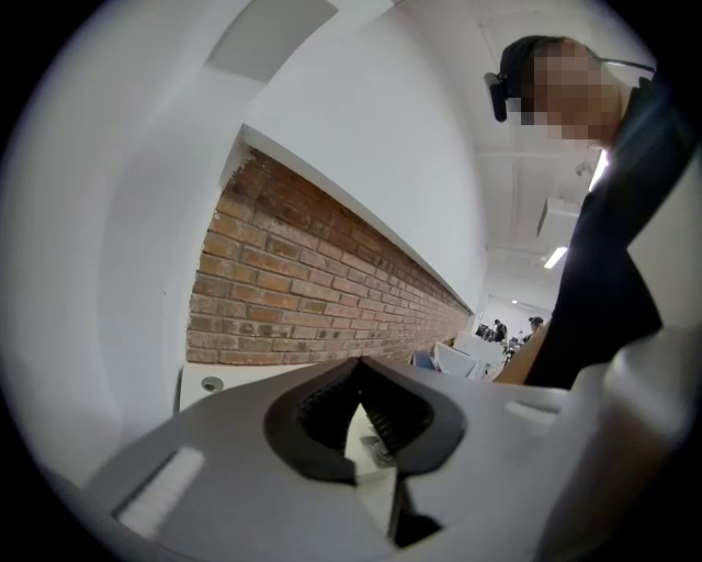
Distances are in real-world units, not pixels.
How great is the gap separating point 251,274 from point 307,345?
0.38 metres

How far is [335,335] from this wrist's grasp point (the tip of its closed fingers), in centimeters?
68.8

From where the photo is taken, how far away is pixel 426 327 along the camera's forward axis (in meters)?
1.58

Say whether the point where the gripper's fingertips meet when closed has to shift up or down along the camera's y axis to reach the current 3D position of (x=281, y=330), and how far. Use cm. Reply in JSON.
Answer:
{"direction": "down", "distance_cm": 13.5}

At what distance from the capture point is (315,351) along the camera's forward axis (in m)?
0.70

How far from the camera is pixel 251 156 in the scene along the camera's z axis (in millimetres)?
379

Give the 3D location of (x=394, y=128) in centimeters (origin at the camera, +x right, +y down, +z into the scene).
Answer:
(17.1, -60.8, 51.5)

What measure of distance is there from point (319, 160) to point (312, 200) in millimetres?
178

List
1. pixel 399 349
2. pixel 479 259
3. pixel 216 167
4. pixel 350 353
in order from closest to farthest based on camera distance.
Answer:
pixel 216 167 → pixel 350 353 → pixel 399 349 → pixel 479 259

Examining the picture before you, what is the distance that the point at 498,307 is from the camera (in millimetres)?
3592

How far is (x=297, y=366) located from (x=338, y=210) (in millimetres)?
670

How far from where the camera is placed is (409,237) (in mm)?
731

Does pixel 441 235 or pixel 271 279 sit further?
pixel 441 235

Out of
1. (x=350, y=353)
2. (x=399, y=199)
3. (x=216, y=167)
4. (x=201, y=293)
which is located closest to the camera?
(x=216, y=167)

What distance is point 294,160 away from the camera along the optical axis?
365 millimetres

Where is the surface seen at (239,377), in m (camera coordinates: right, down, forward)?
(-0.368, 0.318, 0.438)

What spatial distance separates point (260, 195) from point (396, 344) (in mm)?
1246

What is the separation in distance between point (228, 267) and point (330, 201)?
1.382ft

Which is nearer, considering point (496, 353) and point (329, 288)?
point (329, 288)

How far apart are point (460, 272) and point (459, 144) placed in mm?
1206

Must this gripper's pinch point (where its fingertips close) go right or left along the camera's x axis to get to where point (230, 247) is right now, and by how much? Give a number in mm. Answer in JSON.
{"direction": "left", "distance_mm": 358}

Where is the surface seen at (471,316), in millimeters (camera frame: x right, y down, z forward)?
(3086, 935, 3689)

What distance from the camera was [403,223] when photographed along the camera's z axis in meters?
0.68

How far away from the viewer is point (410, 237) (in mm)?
739

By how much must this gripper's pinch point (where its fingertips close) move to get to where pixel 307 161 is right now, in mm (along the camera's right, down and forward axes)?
(-119, -353, 249)

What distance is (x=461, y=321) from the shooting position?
10.009 feet

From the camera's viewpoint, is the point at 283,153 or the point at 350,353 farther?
the point at 350,353
